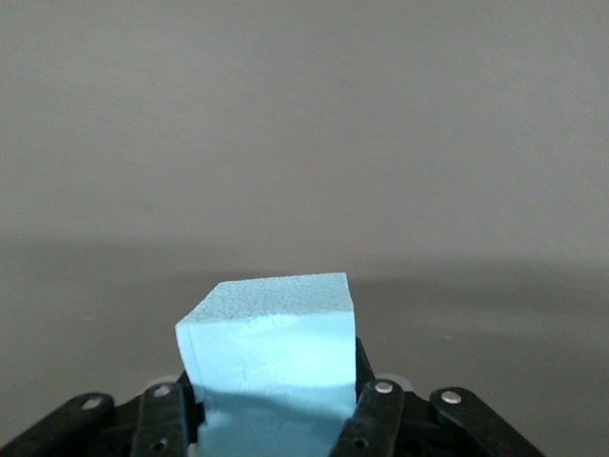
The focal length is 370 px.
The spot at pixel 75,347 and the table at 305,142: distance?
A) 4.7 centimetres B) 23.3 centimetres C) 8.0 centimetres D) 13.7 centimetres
B)
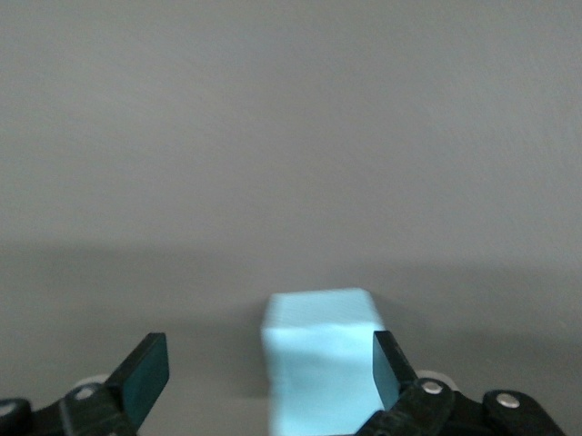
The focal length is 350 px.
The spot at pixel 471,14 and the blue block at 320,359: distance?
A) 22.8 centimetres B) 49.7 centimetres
A)
